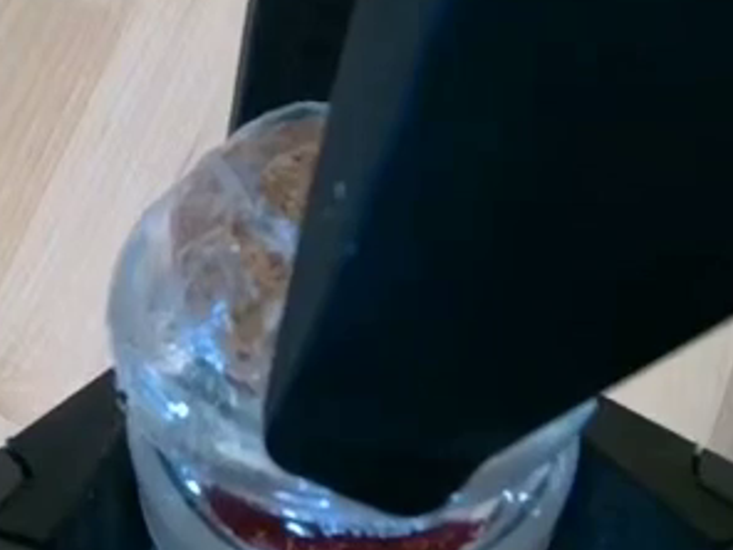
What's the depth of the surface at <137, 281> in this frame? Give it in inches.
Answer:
about 2.7 in
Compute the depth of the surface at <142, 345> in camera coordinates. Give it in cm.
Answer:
about 6.7 cm
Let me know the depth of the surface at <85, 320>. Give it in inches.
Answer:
about 9.5 in
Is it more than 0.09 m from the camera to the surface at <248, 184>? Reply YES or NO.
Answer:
NO
